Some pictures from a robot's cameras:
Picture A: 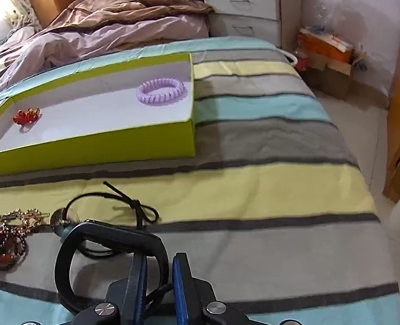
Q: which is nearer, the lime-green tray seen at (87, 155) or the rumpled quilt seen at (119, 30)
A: the lime-green tray
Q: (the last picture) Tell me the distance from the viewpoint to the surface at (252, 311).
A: 108 millimetres
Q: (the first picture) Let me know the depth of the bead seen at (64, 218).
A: 156 millimetres
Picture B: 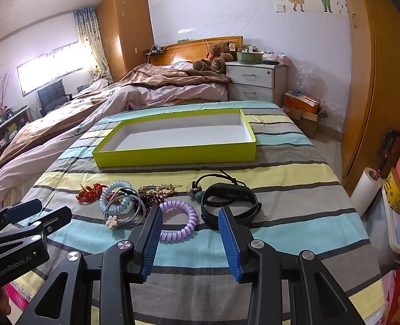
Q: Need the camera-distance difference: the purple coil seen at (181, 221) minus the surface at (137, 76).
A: -1676 millimetres
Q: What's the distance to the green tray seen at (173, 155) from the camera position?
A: 260 millimetres
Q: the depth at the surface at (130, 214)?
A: 199 millimetres
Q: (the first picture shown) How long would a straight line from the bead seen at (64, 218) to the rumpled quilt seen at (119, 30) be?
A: 957 millimetres
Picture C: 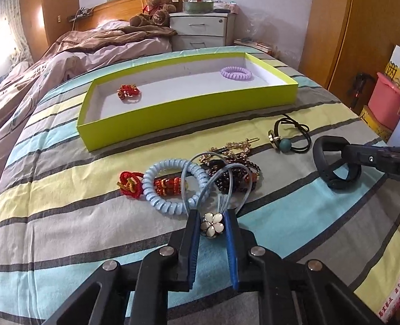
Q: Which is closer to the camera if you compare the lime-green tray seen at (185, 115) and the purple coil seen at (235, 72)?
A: the lime-green tray
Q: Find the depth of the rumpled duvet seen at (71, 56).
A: 535 millimetres
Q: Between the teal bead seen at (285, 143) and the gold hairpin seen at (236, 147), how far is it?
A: 49 millimetres
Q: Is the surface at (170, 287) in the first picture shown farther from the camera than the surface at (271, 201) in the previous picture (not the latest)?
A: no
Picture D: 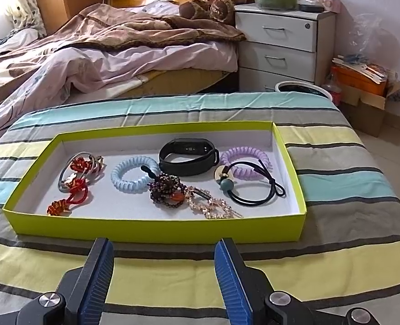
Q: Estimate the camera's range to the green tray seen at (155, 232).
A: 220 millimetres
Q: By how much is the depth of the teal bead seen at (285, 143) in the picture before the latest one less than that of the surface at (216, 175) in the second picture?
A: 58 millimetres
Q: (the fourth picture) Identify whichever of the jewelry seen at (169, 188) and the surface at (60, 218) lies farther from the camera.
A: the jewelry seen at (169, 188)
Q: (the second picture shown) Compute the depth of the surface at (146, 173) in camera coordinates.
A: 264 millimetres
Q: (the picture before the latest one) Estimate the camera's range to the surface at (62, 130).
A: 211 millimetres
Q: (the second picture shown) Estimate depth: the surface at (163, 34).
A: 1976 millimetres
